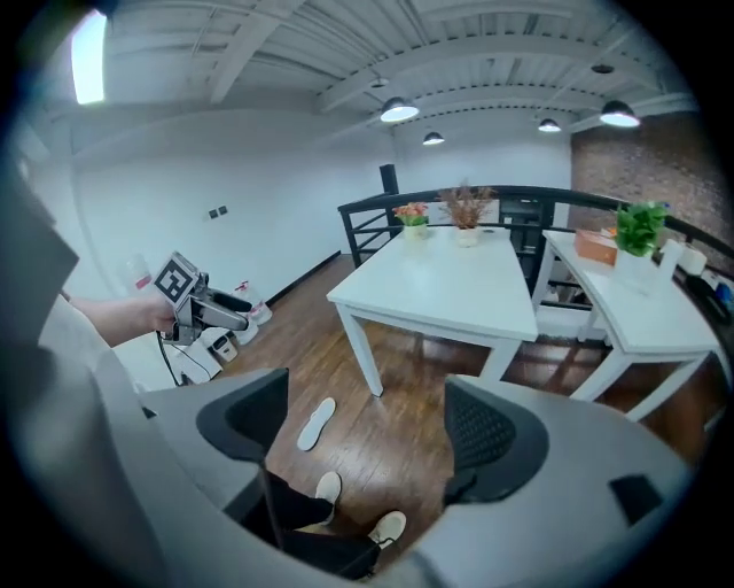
**Quick one: depth of point 287,308? [m] Answer in JSON.**
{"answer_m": 2.22}

**how far is point 447,316 from point 264,185 in real life
[m] Answer in JSON.**
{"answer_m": 2.76}

**How much farther from the camera is point 432,238 than point 447,316? [m] Answer in JSON.**
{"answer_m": 0.47}

**From where the camera stands, is point 405,236 or point 264,185 closer? Answer in JSON.**
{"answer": "point 405,236"}

**How long would a straight line from point 287,308 to point 262,294 be? [m] Answer in JSON.**
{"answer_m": 0.46}

**So which is further, point 225,267 or point 262,294? Answer in JSON.**
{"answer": "point 262,294"}

**Straight-line distance, point 405,236 to point 432,238? [m] Answer in JSON.**
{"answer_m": 0.15}

